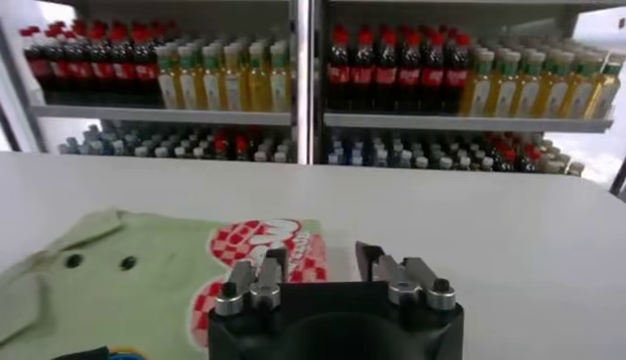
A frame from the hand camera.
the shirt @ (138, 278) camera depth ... 27.1 cm
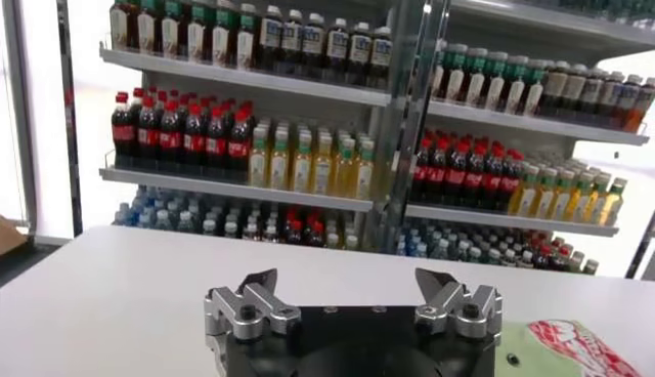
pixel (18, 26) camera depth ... 147.7 cm
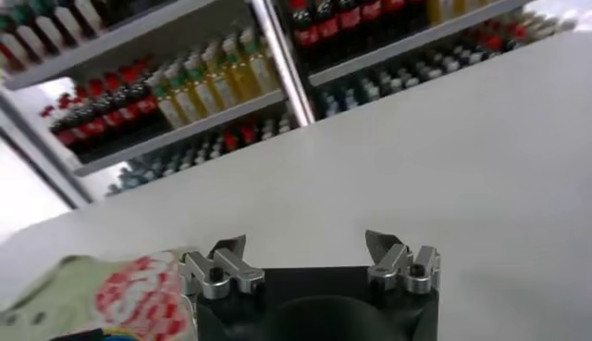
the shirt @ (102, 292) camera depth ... 34.1 cm
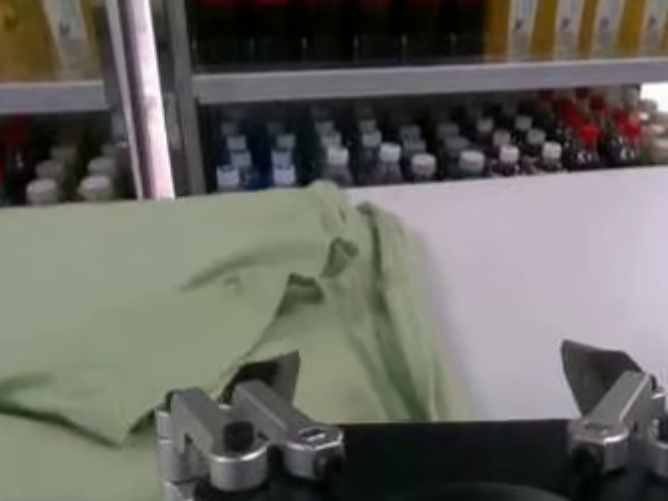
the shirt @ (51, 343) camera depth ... 31.8 cm
